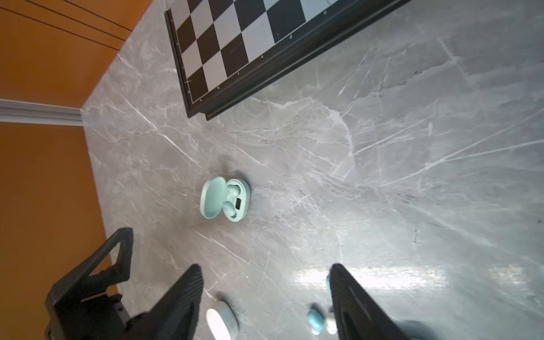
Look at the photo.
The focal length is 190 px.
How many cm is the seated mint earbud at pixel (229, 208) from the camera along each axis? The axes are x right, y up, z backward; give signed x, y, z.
(-5.1, -5.8, -26.9)
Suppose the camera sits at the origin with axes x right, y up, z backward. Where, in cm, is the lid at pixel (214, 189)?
(-7.4, -3.4, -27.3)
